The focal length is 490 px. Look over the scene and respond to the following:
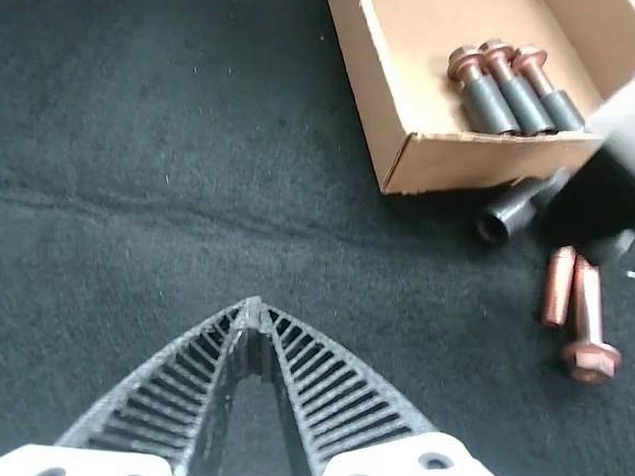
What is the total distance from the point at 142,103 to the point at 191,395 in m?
0.175

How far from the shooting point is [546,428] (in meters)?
0.188

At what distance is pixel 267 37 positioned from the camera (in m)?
0.260

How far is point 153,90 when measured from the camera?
233 mm

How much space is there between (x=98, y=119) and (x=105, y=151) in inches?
0.72

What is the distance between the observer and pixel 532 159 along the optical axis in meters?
0.224

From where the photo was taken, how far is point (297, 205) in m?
0.217

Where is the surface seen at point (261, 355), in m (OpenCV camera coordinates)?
(-0.014, 0.029, 0.120)

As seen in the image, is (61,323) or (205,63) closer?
(61,323)

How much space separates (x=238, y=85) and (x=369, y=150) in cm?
7.3

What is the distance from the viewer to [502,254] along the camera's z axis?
225 millimetres

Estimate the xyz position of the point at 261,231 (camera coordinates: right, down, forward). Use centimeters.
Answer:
(-2.4, -0.3, 20.8)

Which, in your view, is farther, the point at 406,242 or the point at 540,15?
the point at 540,15

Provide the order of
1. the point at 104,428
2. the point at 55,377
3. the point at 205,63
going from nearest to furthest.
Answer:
the point at 104,428, the point at 55,377, the point at 205,63

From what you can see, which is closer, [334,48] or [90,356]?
[90,356]

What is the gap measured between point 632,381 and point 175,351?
18.7 centimetres

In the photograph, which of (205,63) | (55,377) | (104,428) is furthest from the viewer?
(205,63)

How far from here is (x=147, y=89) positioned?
233mm

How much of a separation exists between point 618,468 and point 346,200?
0.476 ft

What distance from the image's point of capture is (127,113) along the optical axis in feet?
0.738

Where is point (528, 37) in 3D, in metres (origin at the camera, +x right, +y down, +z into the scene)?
(0.126, -0.120, 0.299)

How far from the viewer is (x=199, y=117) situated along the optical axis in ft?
0.756

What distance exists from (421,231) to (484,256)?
30 mm
